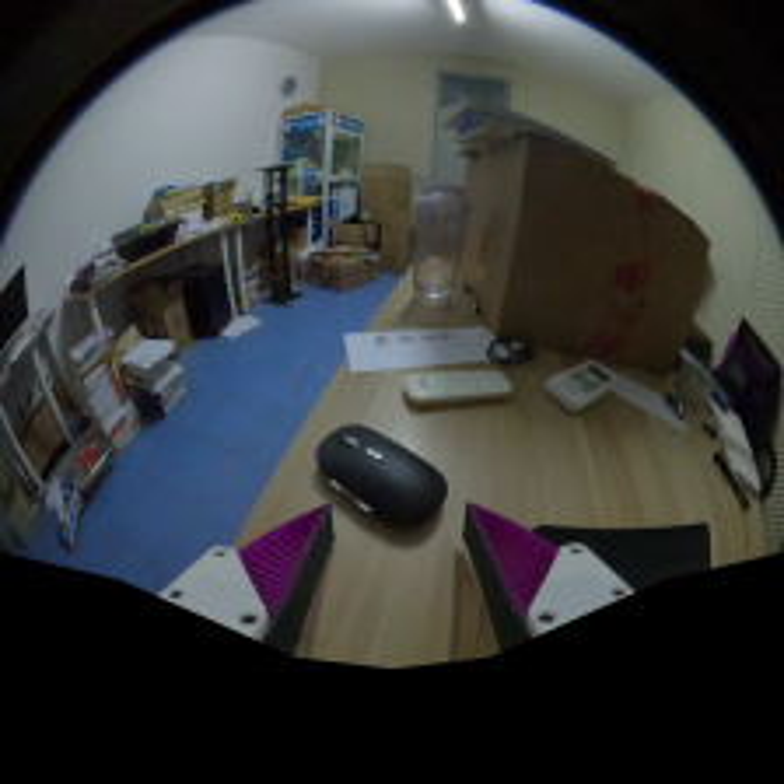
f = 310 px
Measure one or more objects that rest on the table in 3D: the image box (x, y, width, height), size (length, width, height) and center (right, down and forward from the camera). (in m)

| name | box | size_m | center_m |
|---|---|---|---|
| black computer mouse | [315, 424, 133, 101] | [0.097, 0.049, 0.031] | [-0.010, 0.064, 0.218] |

